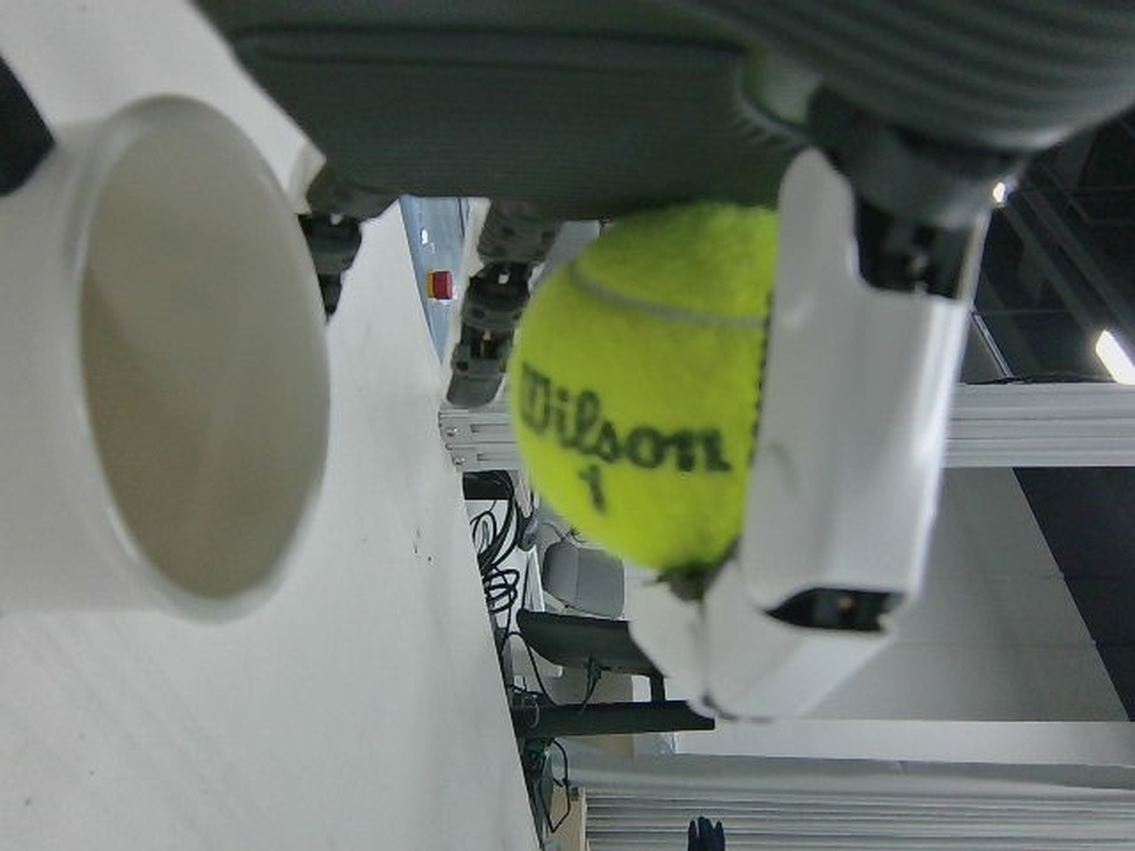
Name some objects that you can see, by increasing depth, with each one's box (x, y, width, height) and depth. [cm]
- white cup: [0, 98, 330, 523]; 18.9 cm
- black computer monitor: [516, 610, 144, 67]; 99.6 cm

